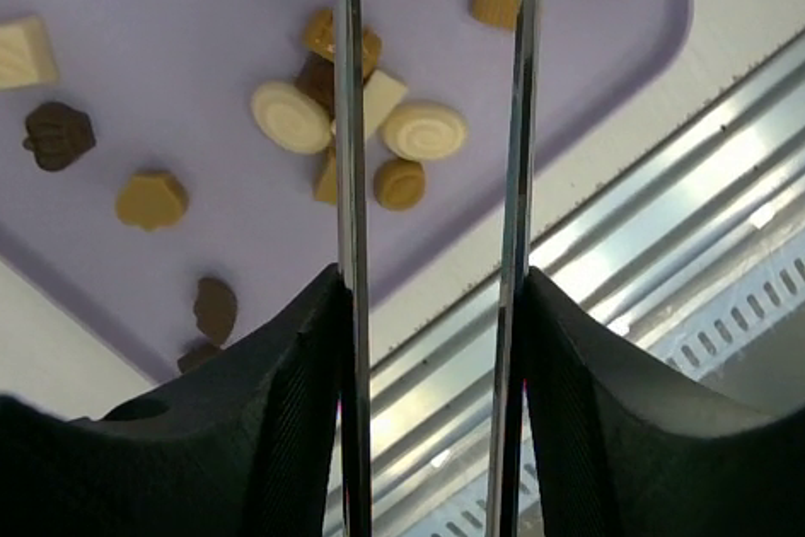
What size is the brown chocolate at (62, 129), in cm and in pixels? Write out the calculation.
True span ≈ 2.4 cm
Edge pixels: (33, 151), (84, 114)
Apparent span = √((84 − 33)² + (151 − 114)²) = 63 px
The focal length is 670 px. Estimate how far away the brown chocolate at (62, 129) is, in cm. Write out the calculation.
Depth = focal length × true span / apparent span = 670 × 2.4 / 63 = 25.5 cm
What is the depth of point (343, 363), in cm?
12.3
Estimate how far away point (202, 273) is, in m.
0.310
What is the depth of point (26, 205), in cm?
28.9
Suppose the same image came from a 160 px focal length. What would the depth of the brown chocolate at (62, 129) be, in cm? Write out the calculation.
Depth = focal length × true span / apparent span = 160 × 2.4 / 63 = 6.1 cm
